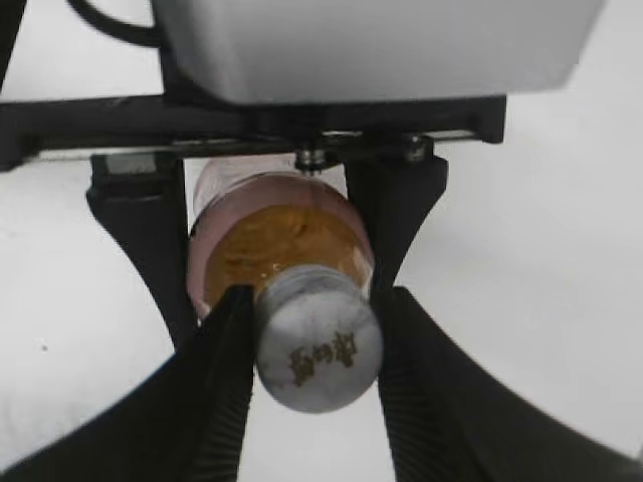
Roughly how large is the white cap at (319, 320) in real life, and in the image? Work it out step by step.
True size ≈ 3.1 cm
Edges: (319, 266), (319, 412)
Size in pixels = 412 - 266 = 146 px
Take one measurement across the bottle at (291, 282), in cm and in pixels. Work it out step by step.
True size ≈ 5.3 cm
Edges: (190, 294), (371, 274)
Size in pixels = √((371 - 190)² + (294 - 274)²) = 182 px
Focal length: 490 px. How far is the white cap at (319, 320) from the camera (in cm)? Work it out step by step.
Distance from the camera = focal length · true size / size in pixels = 490 · 3.1 / 146 = 10.4 cm
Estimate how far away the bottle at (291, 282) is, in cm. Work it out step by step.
Distance from the camera = focal length · true size / size in pixels = 490 · 5.3 / 182 = 14.3 cm
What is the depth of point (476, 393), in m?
0.08
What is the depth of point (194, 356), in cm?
8.6
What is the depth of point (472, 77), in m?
0.07
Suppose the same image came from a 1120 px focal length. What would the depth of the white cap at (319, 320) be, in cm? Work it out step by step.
Distance from the camera = focal length · true size / size in pixels = 1120 · 3.1 / 146 = 23.8 cm
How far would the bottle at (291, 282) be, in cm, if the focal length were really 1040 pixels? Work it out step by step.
Distance from the camera = focal length · true size / size in pixels = 1040 · 5.3 / 182 = 30.3 cm
